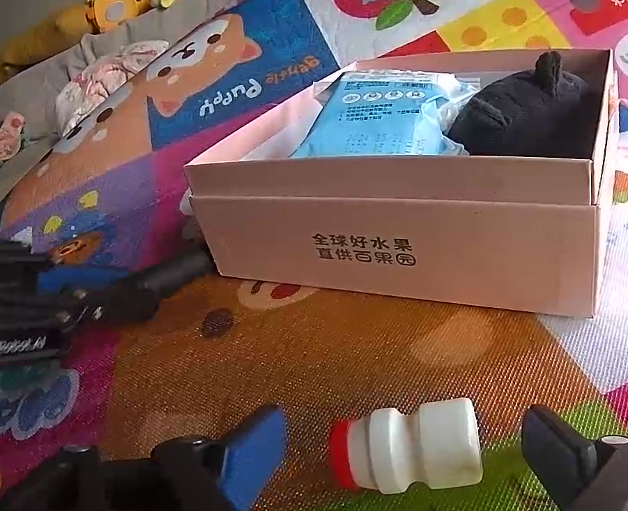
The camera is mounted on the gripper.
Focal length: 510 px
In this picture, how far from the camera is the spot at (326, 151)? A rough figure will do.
23 centimetres
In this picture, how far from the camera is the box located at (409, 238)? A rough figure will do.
21 centimetres
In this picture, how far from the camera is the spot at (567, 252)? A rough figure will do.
18 centimetres
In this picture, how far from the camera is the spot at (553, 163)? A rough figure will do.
16 centimetres
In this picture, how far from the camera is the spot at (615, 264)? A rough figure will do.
21 centimetres
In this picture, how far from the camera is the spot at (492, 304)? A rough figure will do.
21 centimetres
